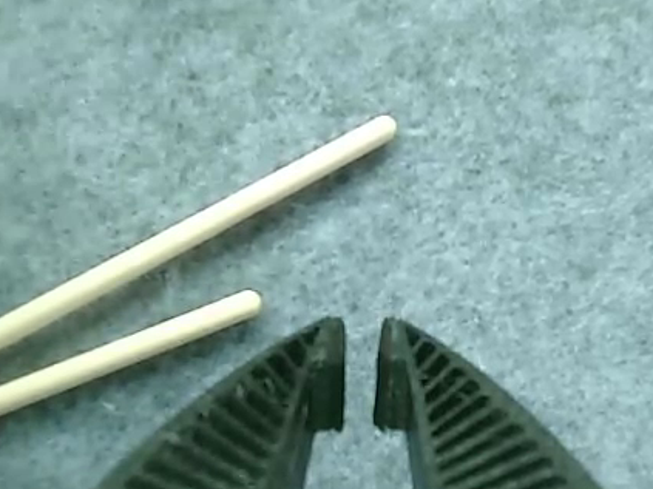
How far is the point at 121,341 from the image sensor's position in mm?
143

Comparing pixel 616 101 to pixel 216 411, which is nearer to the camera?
pixel 216 411

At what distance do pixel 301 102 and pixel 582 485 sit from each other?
10.0 centimetres

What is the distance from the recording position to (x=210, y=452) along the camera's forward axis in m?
0.098

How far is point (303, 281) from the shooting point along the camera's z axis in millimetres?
151

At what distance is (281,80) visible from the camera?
0.515 feet

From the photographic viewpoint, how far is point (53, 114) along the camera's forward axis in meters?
0.158

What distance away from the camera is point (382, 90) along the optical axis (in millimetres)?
156

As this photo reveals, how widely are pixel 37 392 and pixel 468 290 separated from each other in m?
0.089

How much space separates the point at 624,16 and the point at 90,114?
123 mm

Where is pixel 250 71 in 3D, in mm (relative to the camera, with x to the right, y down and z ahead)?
(-17, -39, 157)

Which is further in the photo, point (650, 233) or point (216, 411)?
point (650, 233)

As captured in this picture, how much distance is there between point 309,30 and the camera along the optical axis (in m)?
0.158

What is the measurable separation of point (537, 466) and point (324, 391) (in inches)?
1.52

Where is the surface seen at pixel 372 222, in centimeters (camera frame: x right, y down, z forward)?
(1.0, -0.5, 15.3)

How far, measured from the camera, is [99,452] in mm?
148

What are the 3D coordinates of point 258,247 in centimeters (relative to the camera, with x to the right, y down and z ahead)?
(-1.5, 0.1, 15.2)

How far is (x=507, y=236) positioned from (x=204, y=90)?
2.94 inches

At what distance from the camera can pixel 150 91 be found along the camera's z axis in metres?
0.158

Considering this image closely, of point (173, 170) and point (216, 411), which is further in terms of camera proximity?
point (173, 170)

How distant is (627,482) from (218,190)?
0.106 metres
